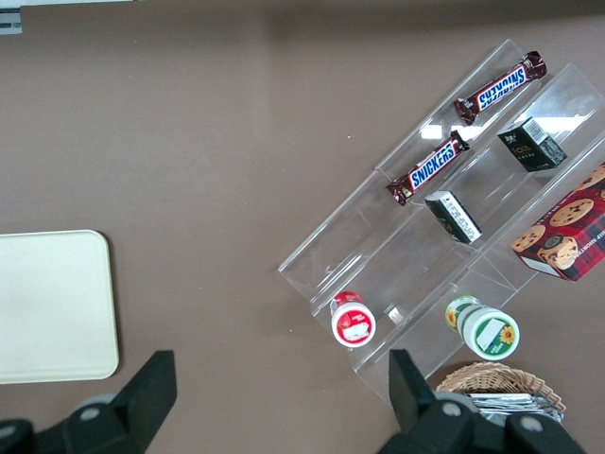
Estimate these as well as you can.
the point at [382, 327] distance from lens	23.2 in
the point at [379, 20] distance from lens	23.7 in
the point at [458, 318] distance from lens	16.7 in
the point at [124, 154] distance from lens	24.0 in
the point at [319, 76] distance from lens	23.8 in
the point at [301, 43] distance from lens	23.6 in
